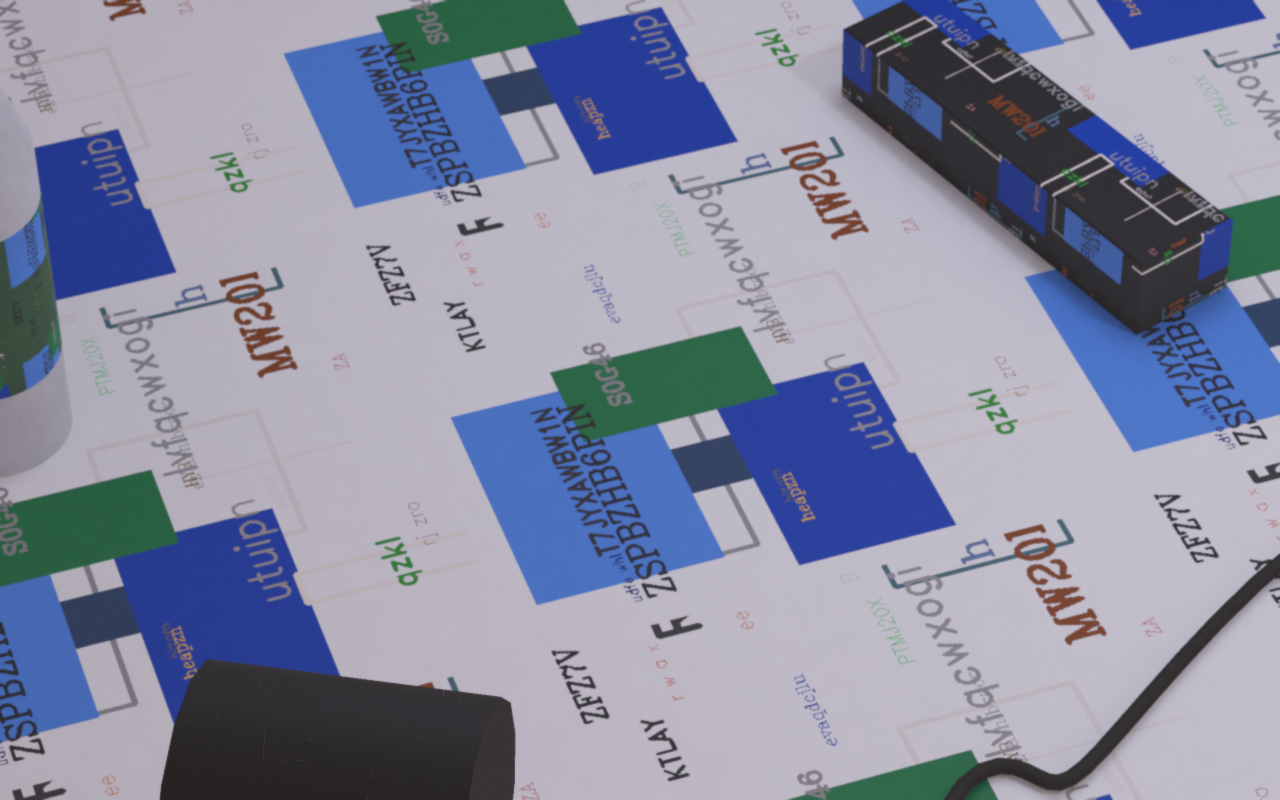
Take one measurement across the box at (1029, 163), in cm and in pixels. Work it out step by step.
Real size ≈ 5.8 cm
Opposite edges: (989, 214), (1079, 102)
Apparent size = √((1079 - 989)² + (214 - 102)²) = 144 px
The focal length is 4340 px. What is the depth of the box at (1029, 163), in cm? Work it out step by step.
Depth = focal length · real size / apparent size = 4340 · 5.8 / 144 = 174.8 cm
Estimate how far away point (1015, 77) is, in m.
1.78
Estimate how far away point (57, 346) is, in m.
1.66
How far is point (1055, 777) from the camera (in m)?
1.54
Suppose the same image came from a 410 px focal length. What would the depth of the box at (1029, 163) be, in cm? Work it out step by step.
Depth = focal length · real size / apparent size = 410 · 5.8 / 144 = 16.5 cm
